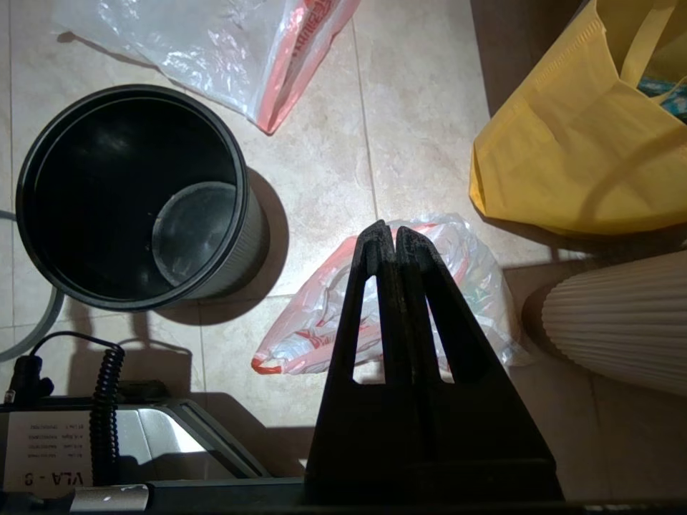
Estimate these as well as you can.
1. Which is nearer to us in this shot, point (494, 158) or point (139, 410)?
Point (139, 410) is closest.
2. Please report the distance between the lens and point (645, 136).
Somewhere near 434 millimetres.
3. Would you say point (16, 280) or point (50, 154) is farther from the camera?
Point (16, 280) is further away.
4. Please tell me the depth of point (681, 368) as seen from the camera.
Maybe 421 millimetres.
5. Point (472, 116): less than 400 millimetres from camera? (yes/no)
no
